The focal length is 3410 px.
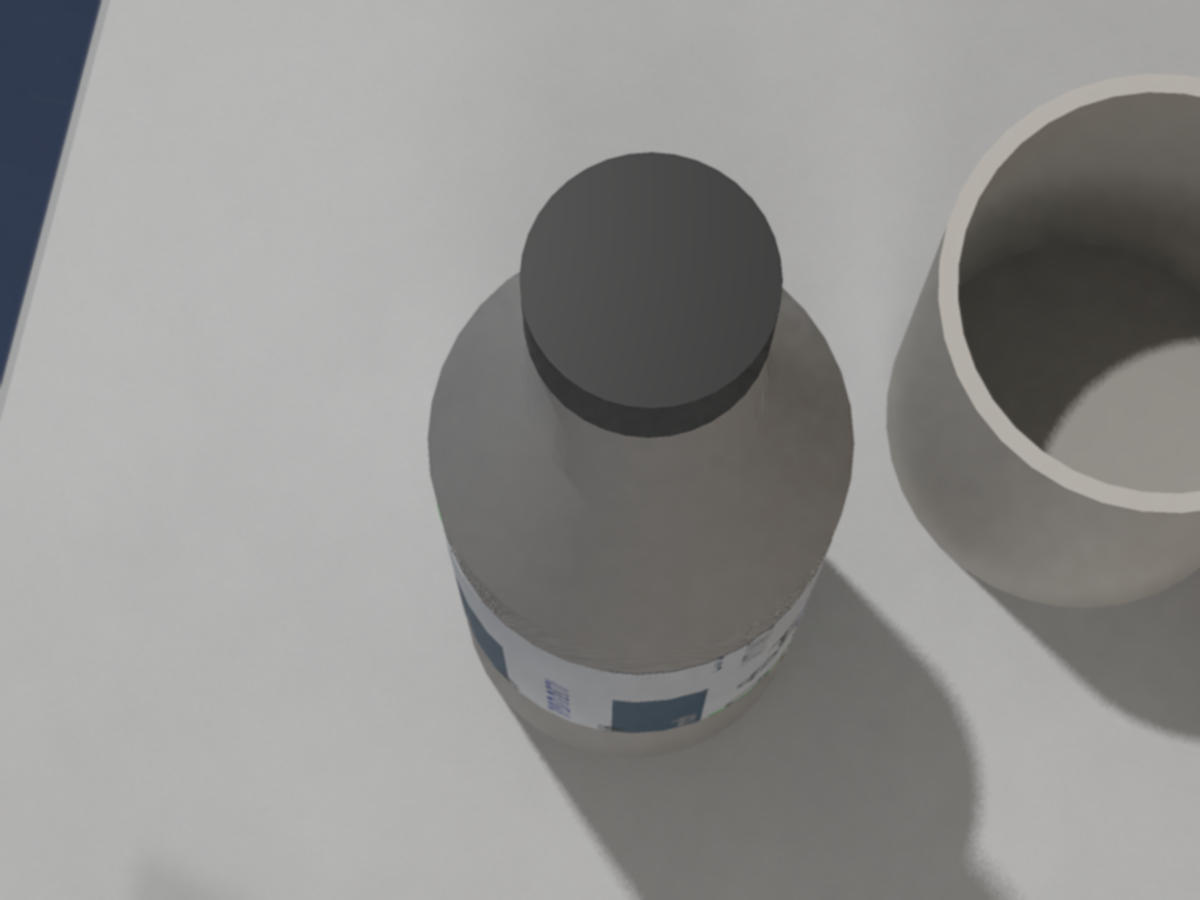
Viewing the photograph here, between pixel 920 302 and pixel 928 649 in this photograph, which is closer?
pixel 920 302

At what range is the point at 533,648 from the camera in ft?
1.639

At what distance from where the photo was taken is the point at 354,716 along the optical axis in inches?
24.01

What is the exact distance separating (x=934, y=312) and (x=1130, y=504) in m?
0.043

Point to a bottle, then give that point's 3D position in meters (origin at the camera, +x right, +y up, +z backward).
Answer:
(639, 460), at (0.005, -0.001, -0.416)

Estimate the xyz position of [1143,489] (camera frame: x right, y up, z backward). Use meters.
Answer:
(0.098, -0.007, -0.614)

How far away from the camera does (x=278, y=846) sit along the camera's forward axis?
0.605m

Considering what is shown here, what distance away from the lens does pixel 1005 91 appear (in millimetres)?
633

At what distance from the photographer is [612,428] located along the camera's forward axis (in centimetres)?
39.9

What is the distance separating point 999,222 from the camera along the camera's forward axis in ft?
1.922

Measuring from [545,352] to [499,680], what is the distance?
207 mm

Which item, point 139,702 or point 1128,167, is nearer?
point 1128,167

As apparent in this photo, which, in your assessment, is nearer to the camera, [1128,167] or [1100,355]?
[1128,167]

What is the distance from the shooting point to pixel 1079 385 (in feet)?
2.026

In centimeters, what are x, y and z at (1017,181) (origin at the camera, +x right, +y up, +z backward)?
(6.9, 4.4, -56.0)

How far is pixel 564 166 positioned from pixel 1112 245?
0.101m

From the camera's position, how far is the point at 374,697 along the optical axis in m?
0.610

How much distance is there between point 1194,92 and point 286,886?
0.212 m
